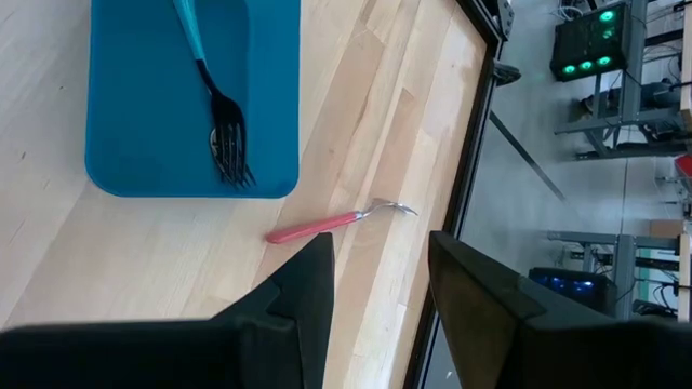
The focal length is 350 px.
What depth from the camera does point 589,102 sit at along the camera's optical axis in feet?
11.083

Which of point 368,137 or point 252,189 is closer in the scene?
point 252,189

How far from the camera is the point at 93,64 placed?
0.601ft

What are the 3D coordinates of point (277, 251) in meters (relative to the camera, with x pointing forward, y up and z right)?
(0.316, -0.053, -0.060)

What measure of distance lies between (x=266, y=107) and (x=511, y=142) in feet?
8.390

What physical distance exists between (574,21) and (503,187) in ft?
6.270

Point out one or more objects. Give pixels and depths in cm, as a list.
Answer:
- red-handled utensil [323,225]: 33.5 cm
- blue bin [129,119]: 24.2 cm
- teal handle [189,27]: 25.8 cm

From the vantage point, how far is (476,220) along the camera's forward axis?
2132mm

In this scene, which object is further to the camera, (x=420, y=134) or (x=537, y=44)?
(x=537, y=44)

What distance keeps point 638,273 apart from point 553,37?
2104 mm

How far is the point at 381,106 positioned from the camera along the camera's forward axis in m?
0.406

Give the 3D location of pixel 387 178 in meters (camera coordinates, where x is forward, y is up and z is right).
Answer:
(0.410, 0.015, 0.051)

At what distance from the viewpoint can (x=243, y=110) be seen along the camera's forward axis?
294 millimetres

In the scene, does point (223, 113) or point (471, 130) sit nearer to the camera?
point (223, 113)

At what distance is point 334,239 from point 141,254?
0.175 meters

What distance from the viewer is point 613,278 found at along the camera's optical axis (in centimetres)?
242.2

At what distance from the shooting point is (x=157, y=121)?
254 mm

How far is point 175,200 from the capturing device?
0.262m
